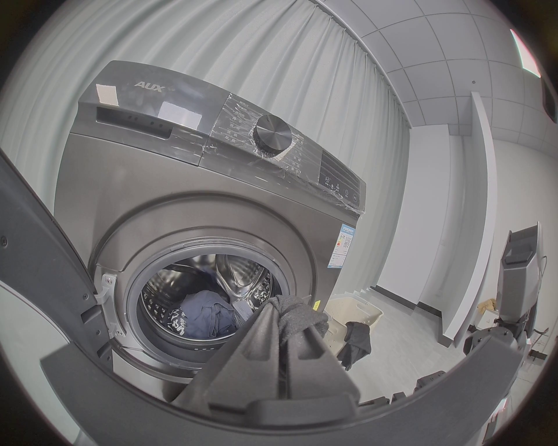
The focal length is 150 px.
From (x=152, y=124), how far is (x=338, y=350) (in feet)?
2.77

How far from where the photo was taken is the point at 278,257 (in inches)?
10.92

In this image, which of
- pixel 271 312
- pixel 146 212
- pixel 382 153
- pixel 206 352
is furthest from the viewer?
pixel 382 153

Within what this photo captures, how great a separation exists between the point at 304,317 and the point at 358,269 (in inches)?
72.46

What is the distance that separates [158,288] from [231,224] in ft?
1.60

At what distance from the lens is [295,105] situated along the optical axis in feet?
2.59

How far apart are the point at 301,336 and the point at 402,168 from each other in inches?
102.98

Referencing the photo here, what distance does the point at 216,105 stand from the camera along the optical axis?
16.4cm

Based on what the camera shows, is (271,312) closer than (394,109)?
Yes

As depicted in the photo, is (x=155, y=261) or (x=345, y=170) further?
(x=345, y=170)

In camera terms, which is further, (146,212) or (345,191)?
(345,191)

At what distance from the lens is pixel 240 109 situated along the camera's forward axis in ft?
0.60

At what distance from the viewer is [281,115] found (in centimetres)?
77.1

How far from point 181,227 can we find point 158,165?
8.7 centimetres

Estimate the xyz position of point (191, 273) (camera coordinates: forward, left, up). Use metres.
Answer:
(0.474, 0.309, -0.185)

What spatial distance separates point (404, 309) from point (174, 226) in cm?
252.0

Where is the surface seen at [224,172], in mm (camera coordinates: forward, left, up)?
(190, 73, 66)

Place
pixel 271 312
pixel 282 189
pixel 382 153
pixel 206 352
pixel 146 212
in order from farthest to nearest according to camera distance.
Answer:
pixel 382 153 → pixel 206 352 → pixel 282 189 → pixel 146 212 → pixel 271 312

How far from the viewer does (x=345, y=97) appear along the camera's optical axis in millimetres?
977

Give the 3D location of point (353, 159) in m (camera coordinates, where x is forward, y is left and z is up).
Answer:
(1.123, -0.616, 0.518)

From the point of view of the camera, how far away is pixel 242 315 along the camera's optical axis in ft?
1.54

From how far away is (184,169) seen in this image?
0.17 m

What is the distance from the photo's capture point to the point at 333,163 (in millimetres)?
290
